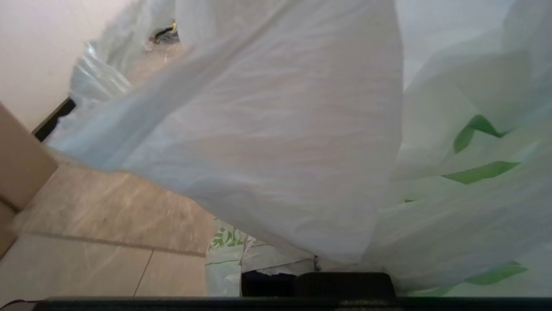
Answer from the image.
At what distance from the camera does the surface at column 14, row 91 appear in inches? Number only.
37.4
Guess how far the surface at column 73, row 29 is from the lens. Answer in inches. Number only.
45.5
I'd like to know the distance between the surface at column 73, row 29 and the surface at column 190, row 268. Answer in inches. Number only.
44.1
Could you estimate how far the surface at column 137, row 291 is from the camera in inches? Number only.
26.7
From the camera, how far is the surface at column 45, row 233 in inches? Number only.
31.3
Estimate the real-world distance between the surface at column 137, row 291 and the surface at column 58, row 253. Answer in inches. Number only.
10.8
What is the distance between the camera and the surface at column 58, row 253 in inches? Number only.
29.7
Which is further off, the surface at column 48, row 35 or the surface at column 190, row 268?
surface at column 48, row 35
